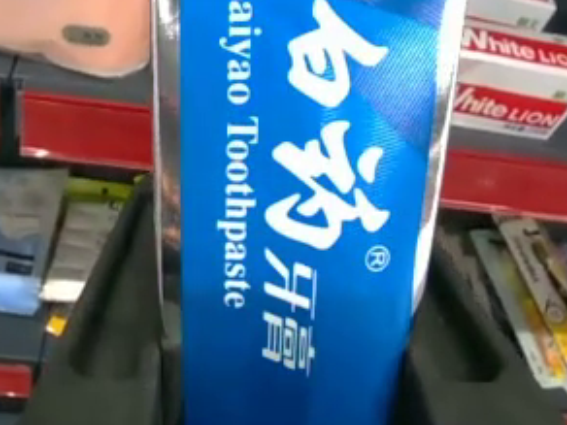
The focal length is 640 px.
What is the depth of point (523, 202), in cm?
42.7
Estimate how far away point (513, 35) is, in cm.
39.5
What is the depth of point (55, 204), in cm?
80.3
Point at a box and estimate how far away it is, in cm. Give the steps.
Location: (525, 68)
Endpoints: (516, 135), (533, 32)
Size in pixels = √((533 - 516)² + (135 - 32)²) = 104 px
Physical size ≈ 6.6 cm
Depth = focal length × physical size / size in pixels = 640 × 6.6 / 104 = 40.6 cm
